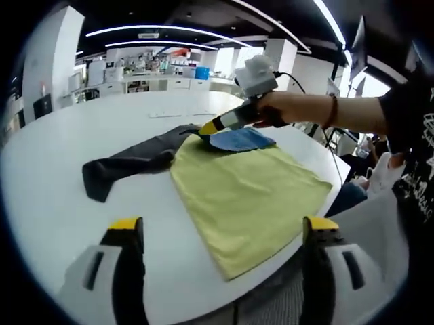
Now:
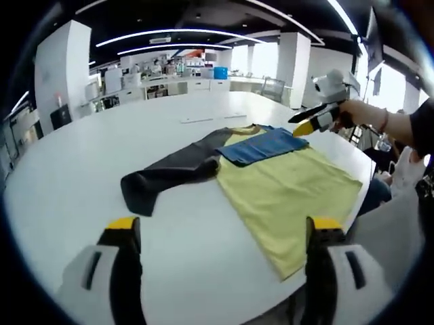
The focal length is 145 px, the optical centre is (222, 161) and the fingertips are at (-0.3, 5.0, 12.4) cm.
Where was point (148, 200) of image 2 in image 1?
[104, 188]
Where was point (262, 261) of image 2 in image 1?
[206, 257]
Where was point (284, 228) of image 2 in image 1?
[234, 225]
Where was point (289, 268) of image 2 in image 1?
[237, 267]
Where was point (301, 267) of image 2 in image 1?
[253, 267]
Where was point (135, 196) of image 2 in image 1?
[95, 182]
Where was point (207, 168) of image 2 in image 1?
[161, 160]
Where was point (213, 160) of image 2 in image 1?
[168, 153]
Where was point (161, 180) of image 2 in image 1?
[119, 169]
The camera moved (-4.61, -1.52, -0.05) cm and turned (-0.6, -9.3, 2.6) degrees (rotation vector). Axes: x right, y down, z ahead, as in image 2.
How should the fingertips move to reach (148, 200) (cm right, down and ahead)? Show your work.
Same point in image 1: (104, 188)
Lens distortion: too large to triangulate
Estimated depth ≈ 23.2 cm
Right of the camera ≈ -13.3 cm
Down from the camera ≈ 7.2 cm
From the fingertips = (right, down, depth) − fingertips = (-13.3, 7.2, 23.2) − (-0.3, 5.0, 12.4) = (-13.0, 2.2, 10.8) cm
Would the fingertips close on that exact spot? no
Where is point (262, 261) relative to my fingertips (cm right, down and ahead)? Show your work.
Same point in image 1: (206, 257)
Lens distortion: too large to triangulate
Estimated depth ≈ 16.3 cm
Right of the camera ≈ 5.6 cm
Down from the camera ≈ 14.1 cm
From the fingertips = (right, down, depth) − fingertips = (5.6, 14.1, 16.3) − (-0.3, 5.0, 12.4) = (5.9, 9.1, 3.9) cm
Would the fingertips close on that exact spot? no
